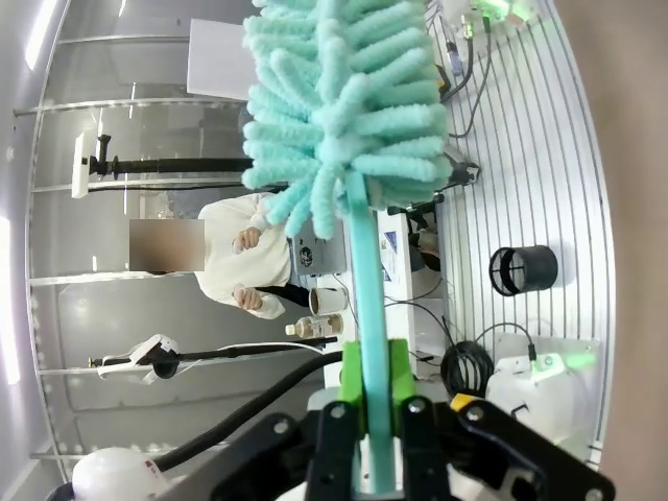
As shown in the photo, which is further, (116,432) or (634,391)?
(116,432)

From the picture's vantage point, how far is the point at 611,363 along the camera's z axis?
0.45m

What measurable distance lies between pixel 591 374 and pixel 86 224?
8.337ft

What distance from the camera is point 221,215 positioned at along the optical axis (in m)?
1.54

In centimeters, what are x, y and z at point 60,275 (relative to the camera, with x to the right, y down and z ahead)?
(-171.9, 10.5, 191.0)

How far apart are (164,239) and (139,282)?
0.98 m

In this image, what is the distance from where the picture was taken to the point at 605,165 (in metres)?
0.35

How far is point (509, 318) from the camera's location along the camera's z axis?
673mm

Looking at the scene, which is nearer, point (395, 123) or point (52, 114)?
point (395, 123)

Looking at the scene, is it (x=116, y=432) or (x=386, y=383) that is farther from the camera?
(x=116, y=432)

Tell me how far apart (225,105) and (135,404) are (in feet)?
7.12

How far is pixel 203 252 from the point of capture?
1.39 metres

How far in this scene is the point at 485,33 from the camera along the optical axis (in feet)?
2.02

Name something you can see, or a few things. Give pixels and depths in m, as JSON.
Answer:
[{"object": "handle", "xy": [368, 314], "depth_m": 0.123}]

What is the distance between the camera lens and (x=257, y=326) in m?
2.45

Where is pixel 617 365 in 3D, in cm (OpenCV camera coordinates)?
(33.1, 12.6, 34.0)

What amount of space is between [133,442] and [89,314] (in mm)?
869

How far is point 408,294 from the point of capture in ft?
2.71
